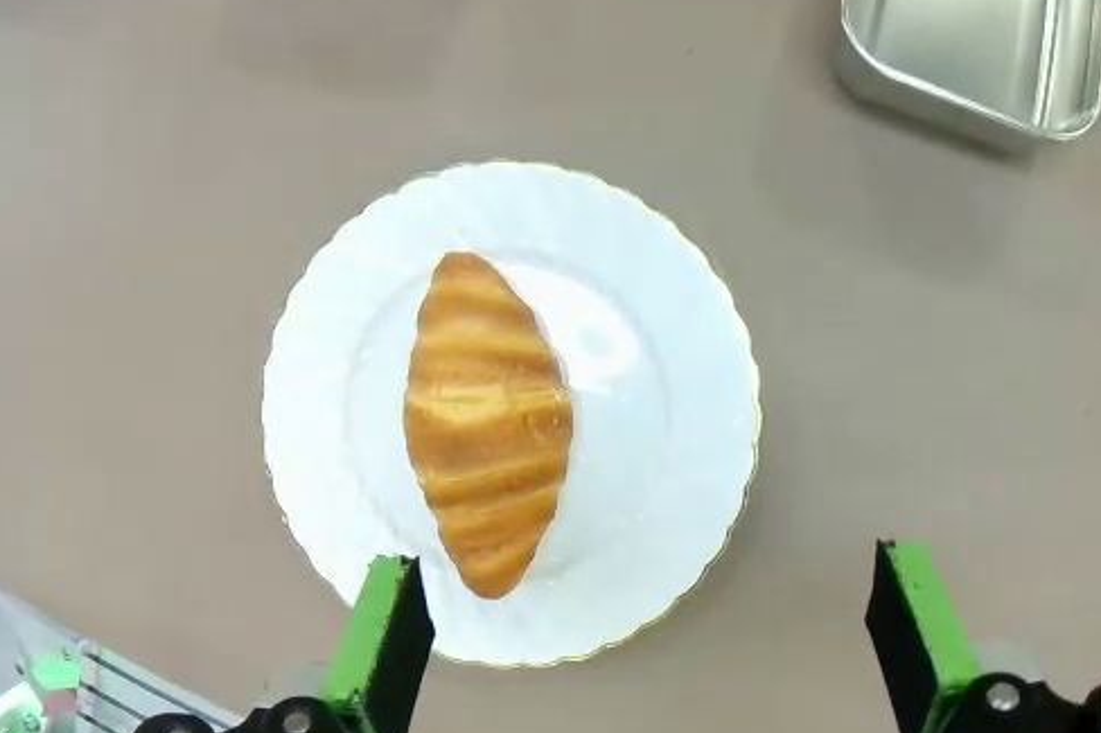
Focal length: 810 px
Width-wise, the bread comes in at 6.9 cm.
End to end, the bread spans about 14.3 cm.
